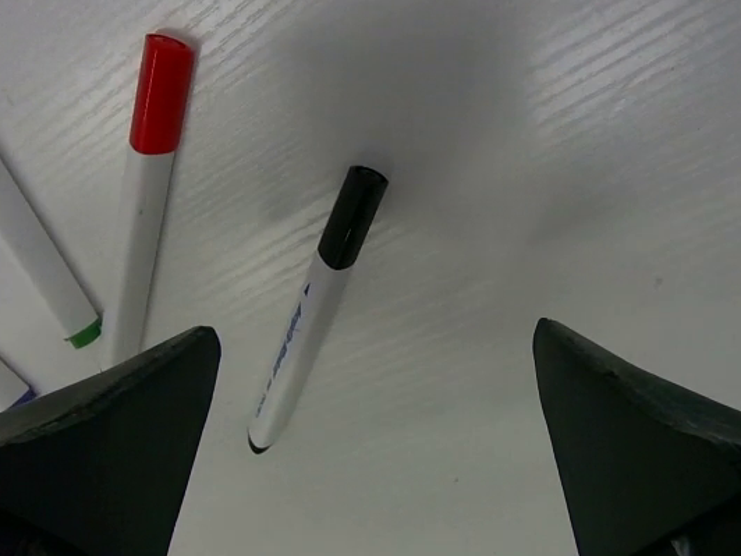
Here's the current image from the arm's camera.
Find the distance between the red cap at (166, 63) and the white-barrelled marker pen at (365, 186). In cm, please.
6.1 cm or so.
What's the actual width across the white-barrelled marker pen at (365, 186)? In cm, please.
Around 1.3 cm, I'd say.
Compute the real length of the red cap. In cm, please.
It's about 3.2 cm long.
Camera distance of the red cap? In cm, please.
14.2 cm or so.
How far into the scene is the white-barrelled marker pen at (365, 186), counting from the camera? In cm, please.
15.7 cm from the camera.
